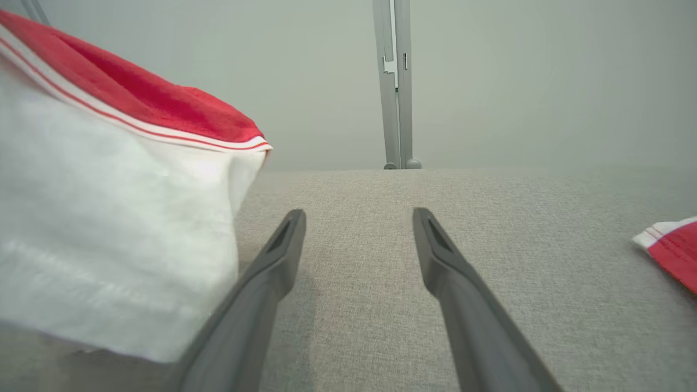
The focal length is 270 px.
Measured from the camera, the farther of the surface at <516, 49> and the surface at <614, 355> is the surface at <516, 49>.
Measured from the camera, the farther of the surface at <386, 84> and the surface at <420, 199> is the surface at <386, 84>.
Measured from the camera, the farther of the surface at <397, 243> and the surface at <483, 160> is the surface at <483, 160>.
